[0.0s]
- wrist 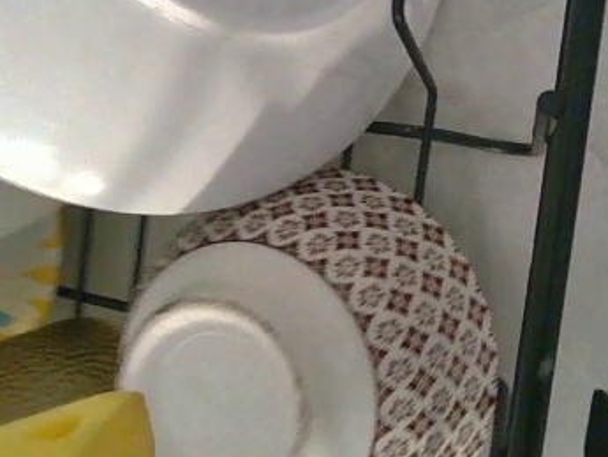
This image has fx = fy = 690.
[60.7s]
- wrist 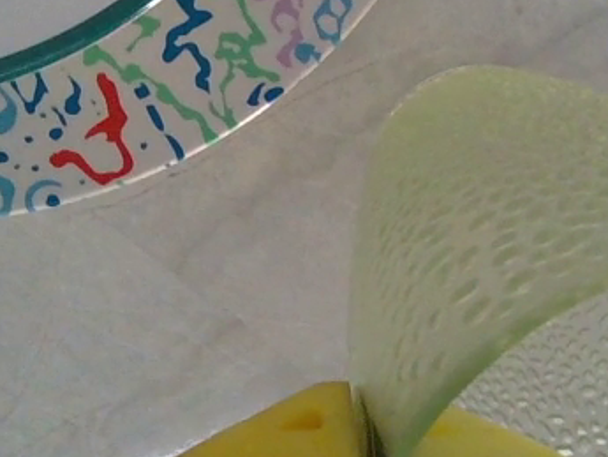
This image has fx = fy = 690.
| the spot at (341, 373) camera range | 0.206 m |
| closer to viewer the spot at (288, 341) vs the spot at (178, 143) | the spot at (178, 143) |
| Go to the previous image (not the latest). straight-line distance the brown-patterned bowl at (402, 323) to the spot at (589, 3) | 0.093 m |
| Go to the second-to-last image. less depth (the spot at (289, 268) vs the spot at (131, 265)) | the spot at (289, 268) |
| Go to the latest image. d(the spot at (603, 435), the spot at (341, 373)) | 0.090 m |
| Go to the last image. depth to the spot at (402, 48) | 0.176 m |
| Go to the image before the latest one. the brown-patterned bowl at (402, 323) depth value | 0.171 m |
